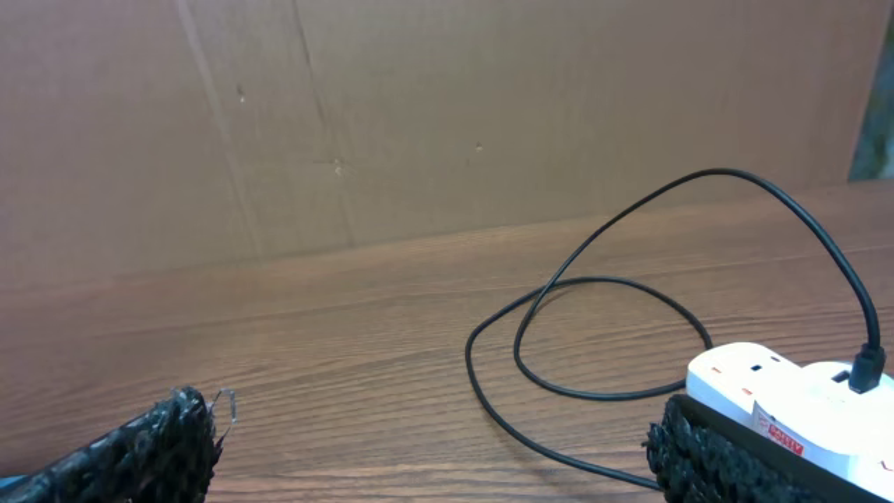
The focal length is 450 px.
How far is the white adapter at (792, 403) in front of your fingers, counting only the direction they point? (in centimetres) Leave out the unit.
11.6
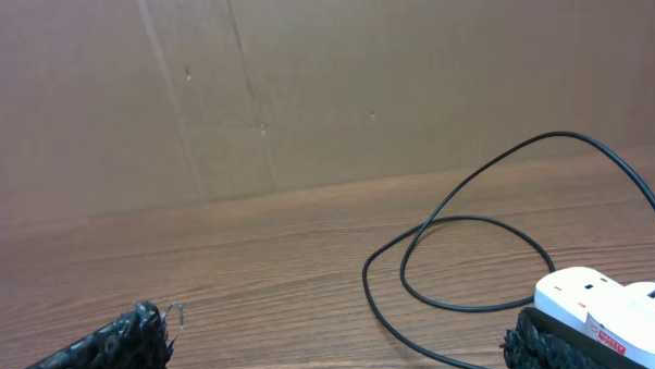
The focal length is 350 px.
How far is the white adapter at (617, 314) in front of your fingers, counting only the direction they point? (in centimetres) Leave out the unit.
11.6
